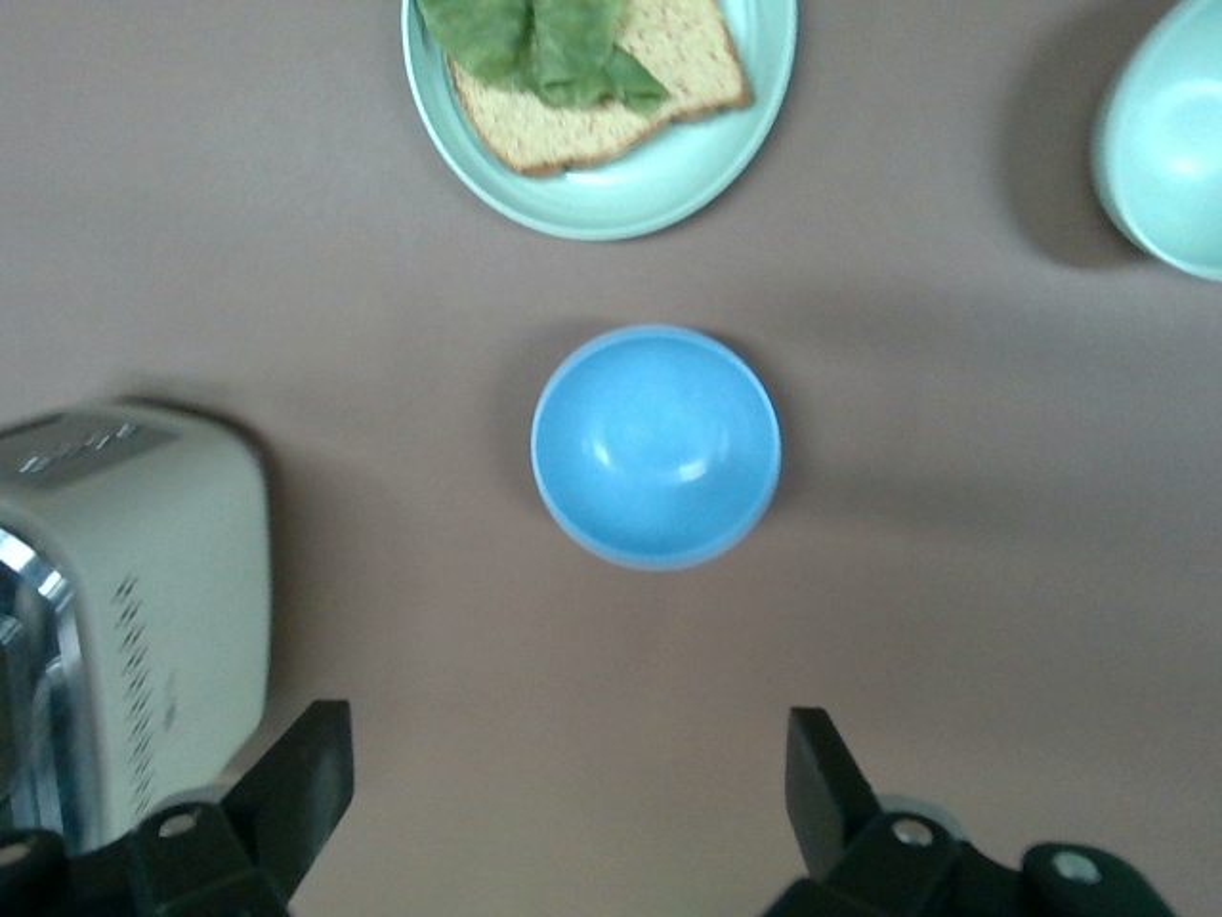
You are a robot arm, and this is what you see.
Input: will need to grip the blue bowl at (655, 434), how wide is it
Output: 5.5 inches
